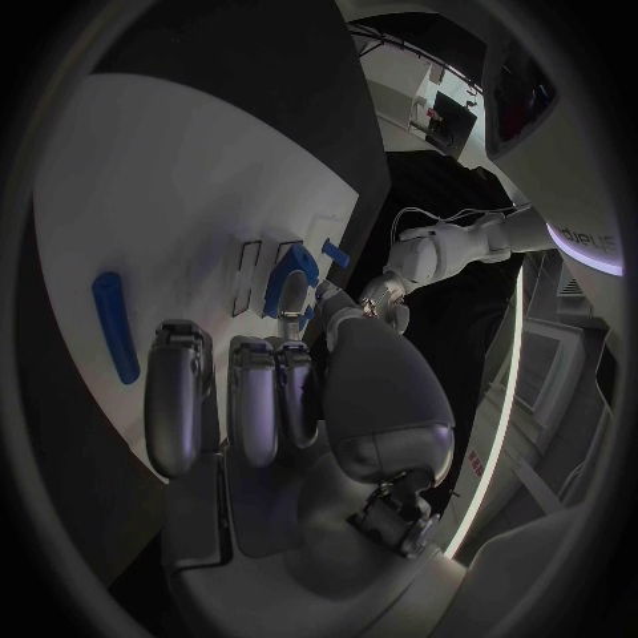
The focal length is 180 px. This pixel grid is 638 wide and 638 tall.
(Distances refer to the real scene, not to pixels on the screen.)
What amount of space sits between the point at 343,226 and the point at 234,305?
249 mm

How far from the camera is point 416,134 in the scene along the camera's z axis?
0.990 metres

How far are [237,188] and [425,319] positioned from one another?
103.2 centimetres

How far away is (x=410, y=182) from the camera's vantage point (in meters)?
0.972

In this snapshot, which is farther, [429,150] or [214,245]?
[429,150]

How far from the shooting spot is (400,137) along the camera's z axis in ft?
3.341

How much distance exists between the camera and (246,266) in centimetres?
13.2

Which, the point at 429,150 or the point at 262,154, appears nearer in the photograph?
the point at 262,154

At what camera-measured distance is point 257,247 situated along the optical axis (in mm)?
131

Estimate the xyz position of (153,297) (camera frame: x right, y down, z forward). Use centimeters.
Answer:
(-8.9, -1.0, 7.6)

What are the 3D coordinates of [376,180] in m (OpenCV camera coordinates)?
(0.151, -0.266, 0.366)

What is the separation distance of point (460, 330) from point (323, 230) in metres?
1.055

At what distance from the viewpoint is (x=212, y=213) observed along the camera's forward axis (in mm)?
89

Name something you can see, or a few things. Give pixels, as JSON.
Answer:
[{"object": "board", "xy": [161, 200]}, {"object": "blue bar", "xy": [114, 327]}]

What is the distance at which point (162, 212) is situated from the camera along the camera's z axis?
0.062m

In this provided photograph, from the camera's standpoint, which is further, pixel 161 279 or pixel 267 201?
pixel 267 201

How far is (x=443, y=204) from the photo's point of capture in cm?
90.7

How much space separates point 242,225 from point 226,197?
0.024 m
